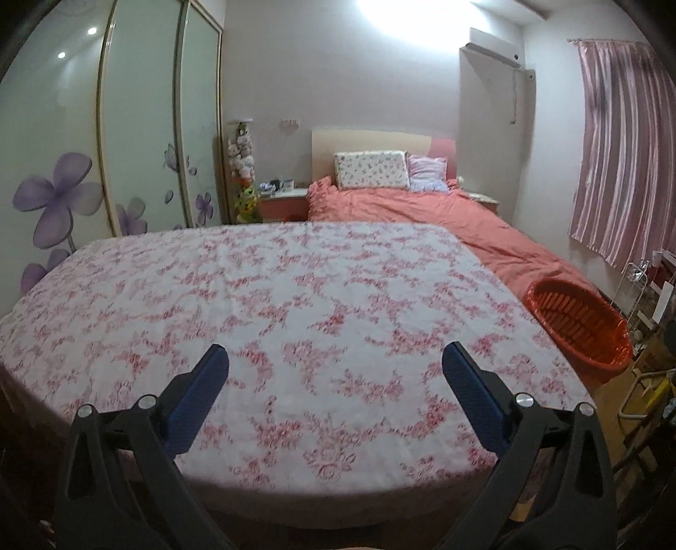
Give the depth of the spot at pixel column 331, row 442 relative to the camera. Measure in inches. Approximately 7.3 in.
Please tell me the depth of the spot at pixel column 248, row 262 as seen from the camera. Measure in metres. It's about 0.462 m away.
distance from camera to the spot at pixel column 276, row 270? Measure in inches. Close to 17.1 in.
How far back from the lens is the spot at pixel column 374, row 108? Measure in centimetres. 212.7 cm from the camera.
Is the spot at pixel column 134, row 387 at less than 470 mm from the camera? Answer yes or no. yes
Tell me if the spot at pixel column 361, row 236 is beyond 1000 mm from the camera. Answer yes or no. no
